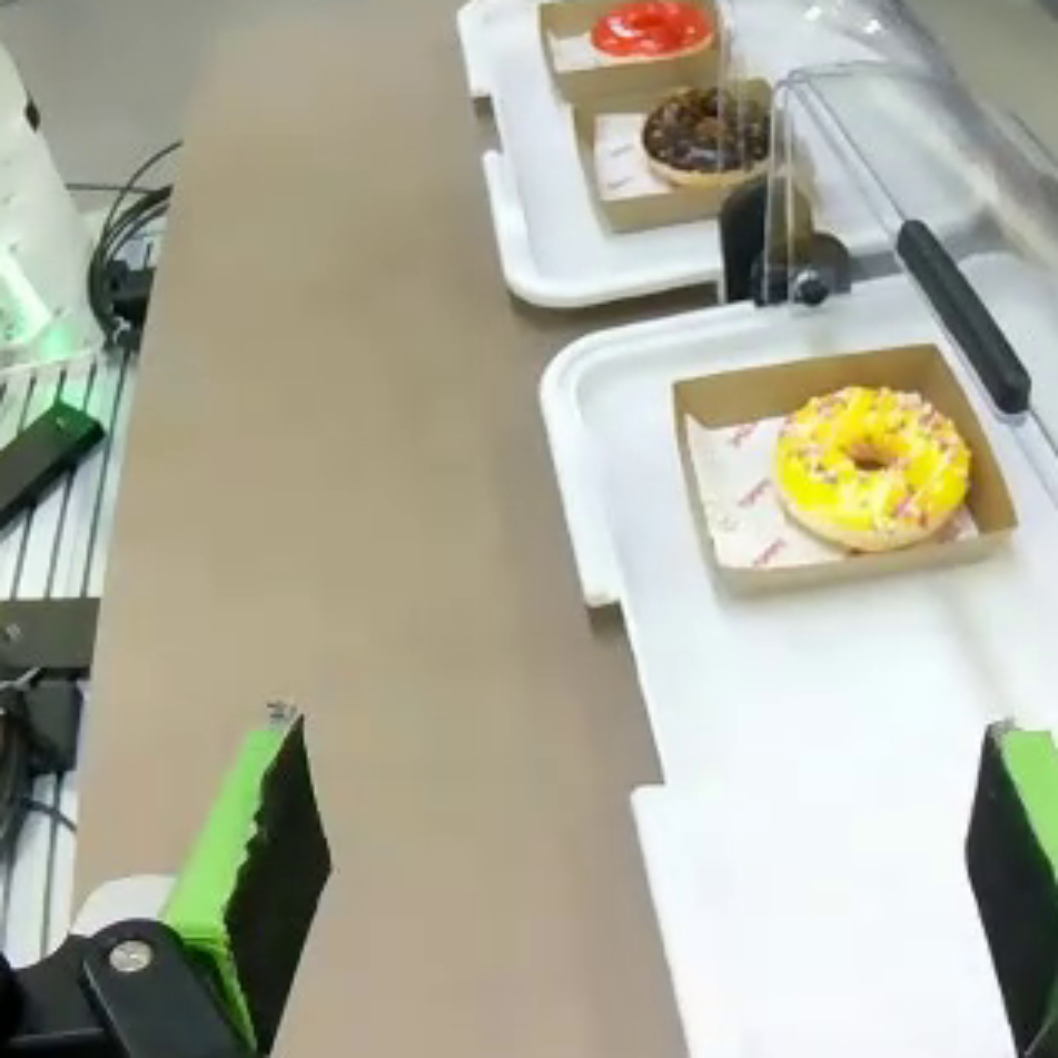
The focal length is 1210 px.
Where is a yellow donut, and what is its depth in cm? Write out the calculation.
Location: (869, 458)
Edge pixels: (775, 468), (969, 468)
Size in the image = 969 − 775 = 194 px
True size ≈ 9.2 cm
Depth = focal length × true size / size in the image = 1210 × 9.2 / 194 = 57.4 cm
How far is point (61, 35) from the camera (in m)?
3.439
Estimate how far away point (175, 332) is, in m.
0.768
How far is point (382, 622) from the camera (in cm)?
57.7
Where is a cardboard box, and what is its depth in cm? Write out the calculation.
Location: (759, 392)
Edge pixels: (688, 491), (988, 445)
Size in the image = √((988 − 688)² + (491 − 445)²) = 304 px
True size ≈ 14.9 cm
Depth = focal length × true size / size in the image = 1210 × 14.9 / 304 = 59.3 cm
